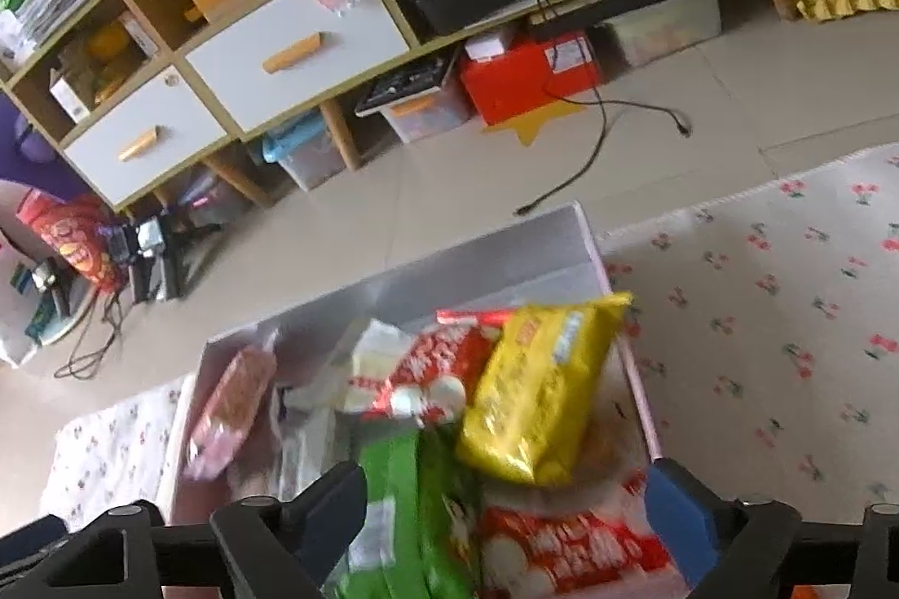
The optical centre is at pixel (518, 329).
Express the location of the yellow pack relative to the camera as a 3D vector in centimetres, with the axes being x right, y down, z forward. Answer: (0.7, 3.7, 23.6)
